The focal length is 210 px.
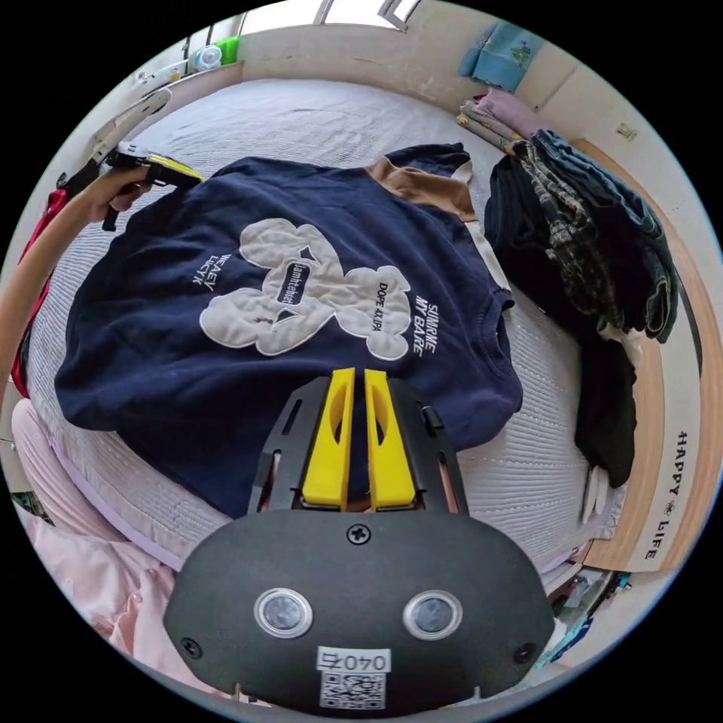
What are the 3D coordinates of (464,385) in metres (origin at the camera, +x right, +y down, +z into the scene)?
(0.101, 0.015, 0.189)

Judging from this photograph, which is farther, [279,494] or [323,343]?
[323,343]

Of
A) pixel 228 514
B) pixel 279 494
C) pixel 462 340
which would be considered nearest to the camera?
pixel 279 494

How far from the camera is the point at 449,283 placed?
221 mm

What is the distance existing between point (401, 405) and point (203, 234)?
0.282 metres

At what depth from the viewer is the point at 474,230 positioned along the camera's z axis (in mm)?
253

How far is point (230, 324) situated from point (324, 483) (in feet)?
0.513

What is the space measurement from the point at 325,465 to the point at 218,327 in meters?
0.155

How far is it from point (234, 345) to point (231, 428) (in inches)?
2.73

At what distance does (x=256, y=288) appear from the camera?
0.175 metres

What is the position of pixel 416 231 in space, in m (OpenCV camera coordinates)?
(0.073, -0.177, 0.231)

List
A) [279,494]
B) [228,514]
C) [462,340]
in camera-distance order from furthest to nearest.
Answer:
[462,340] → [228,514] → [279,494]

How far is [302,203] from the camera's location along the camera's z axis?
0.209 m

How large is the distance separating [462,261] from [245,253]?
0.251 metres

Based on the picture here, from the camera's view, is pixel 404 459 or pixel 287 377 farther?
pixel 287 377

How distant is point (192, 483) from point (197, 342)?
126 mm

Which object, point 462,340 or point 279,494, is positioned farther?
point 462,340

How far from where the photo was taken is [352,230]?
21.1cm

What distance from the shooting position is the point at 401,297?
20.0 centimetres

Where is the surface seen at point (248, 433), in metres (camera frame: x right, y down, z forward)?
(-0.091, 0.052, 0.154)

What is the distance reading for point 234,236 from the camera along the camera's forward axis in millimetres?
182

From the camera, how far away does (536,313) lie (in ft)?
0.903

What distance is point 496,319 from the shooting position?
0.674 ft
